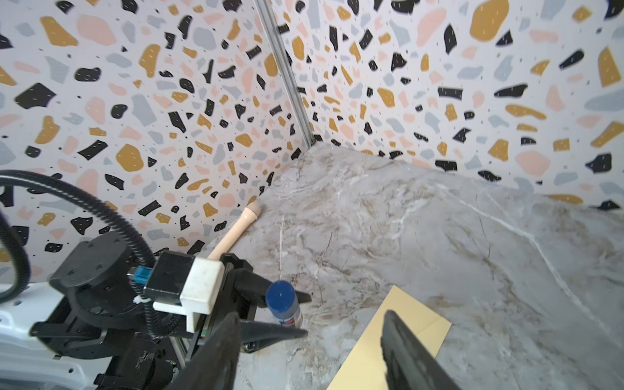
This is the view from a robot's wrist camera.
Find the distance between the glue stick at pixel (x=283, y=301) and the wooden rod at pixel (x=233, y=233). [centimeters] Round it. 54
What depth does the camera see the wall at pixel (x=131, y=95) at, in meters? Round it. 0.57
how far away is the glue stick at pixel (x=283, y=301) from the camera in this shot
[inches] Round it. 8
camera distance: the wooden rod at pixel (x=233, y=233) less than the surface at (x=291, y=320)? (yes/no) No.
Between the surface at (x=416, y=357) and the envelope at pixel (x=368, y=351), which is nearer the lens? surface at (x=416, y=357)
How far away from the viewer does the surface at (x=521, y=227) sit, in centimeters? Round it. 47
